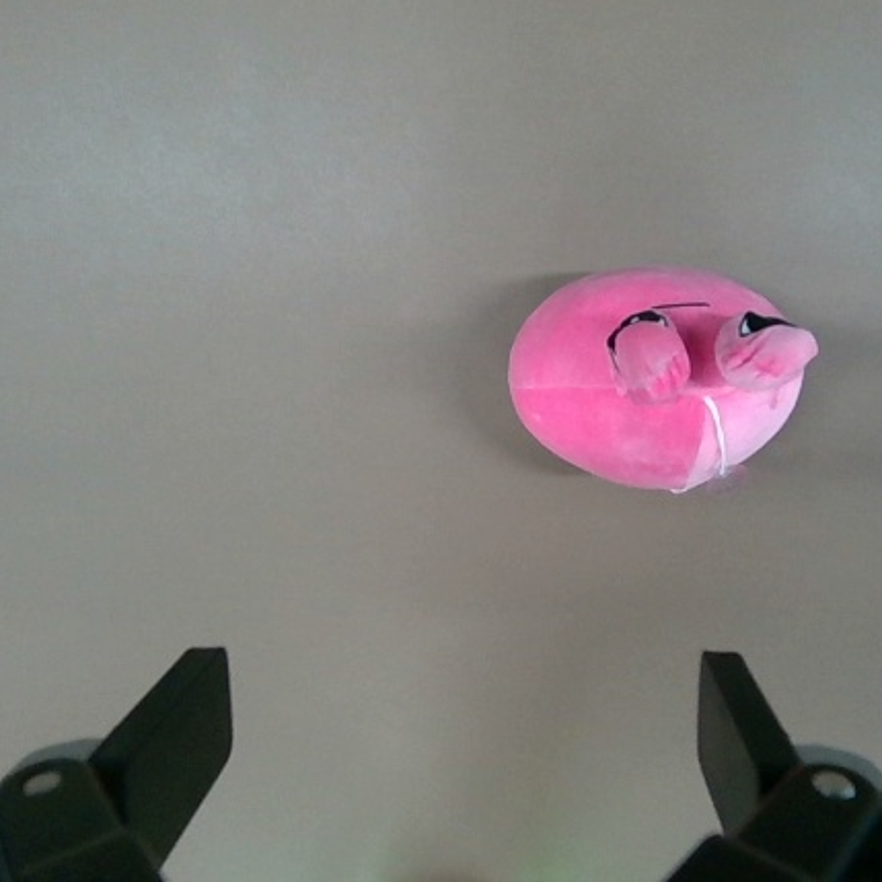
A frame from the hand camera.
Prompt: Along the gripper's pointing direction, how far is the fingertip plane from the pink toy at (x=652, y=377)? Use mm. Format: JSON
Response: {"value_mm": 274}

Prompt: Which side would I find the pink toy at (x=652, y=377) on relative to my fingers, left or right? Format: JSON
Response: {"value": "right"}

